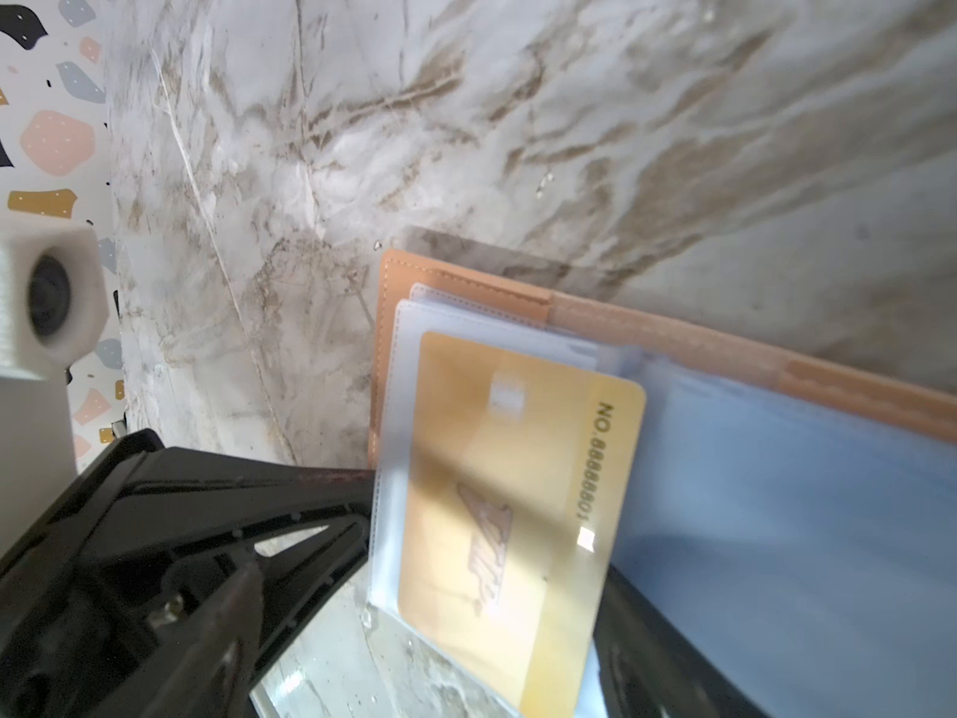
Q: Is the straight-line distance from the robot's fingertips to the gold card at x=517, y=497 at most 0.67 in? (yes/no)
A: No.
Q: In terms of the image's left and right, which way does the gold card at x=517, y=497 go to reach the card holder at x=666, y=335?
A: right
Q: Relative to the photo, should the card holder at x=666, y=335 be pushed down or up so it arrives at the gold card at x=517, y=497?
A: down
